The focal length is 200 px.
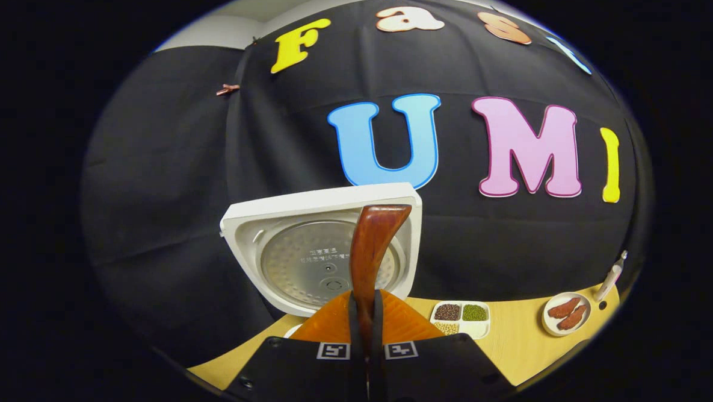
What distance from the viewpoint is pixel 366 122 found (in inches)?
19.74

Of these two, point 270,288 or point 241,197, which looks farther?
point 241,197

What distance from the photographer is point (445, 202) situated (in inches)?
19.37

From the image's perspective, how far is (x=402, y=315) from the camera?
9.1cm

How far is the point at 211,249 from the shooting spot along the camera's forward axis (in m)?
0.65

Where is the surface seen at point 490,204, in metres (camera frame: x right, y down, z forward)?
(0.365, 0.007, 0.439)

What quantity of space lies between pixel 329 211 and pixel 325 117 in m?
0.45

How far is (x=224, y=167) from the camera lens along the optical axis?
59.6 centimetres

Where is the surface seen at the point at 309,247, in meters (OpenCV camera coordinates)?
(-0.056, 0.062, 0.220)

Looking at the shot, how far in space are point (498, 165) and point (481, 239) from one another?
244 mm

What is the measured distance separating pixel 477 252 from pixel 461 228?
0.11m

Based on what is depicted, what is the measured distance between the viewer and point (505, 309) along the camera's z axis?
32.6 centimetres

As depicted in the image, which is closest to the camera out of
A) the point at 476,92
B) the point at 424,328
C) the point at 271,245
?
the point at 424,328

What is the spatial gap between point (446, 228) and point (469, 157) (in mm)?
233

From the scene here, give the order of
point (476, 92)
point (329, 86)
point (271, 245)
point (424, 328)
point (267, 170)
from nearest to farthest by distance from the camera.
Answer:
point (424, 328)
point (271, 245)
point (476, 92)
point (329, 86)
point (267, 170)

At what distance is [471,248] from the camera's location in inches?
19.10

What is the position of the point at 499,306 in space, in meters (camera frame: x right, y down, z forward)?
(0.392, 0.331, 0.347)

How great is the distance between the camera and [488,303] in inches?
14.70

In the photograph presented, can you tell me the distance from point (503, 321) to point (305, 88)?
95.4cm

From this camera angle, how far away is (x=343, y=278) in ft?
0.81

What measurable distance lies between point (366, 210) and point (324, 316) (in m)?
0.07

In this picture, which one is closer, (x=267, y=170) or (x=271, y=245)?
(x=271, y=245)

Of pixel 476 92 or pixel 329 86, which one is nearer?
pixel 476 92
